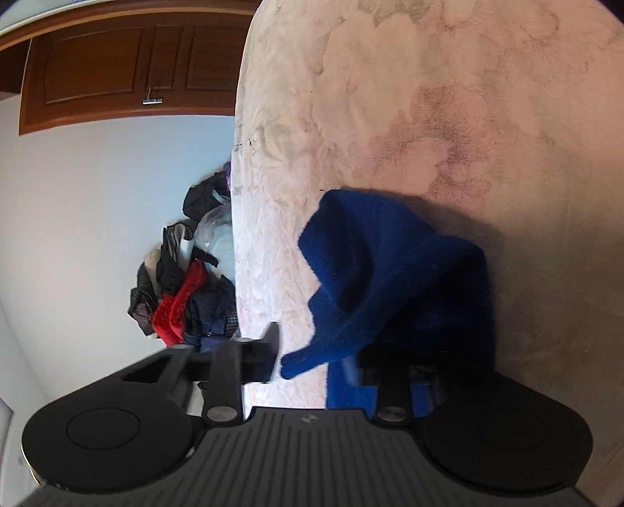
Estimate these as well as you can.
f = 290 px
Has the spot at (117,134) got more than 70 centimetres of space between it and the camera? True or false?
Answer: True.
From this vantage point, how far off is the spot at (67,182)? (Unit: centimetres) A rough figure will do. Say it as you would aloud.
Answer: One hundred forty-six centimetres.
Estimate the real-world distance between the spot at (231,405) and the spot at (67,182). (Unit: centimetres) A rough figure will do. Say it as you would aloud.
Answer: Two hundred twenty-seven centimetres.
